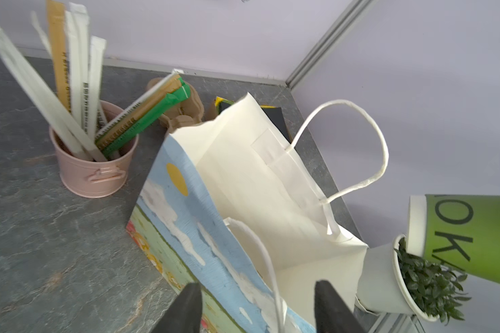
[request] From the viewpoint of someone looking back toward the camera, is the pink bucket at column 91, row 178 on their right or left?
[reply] right
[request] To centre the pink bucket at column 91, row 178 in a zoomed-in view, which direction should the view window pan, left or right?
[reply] left
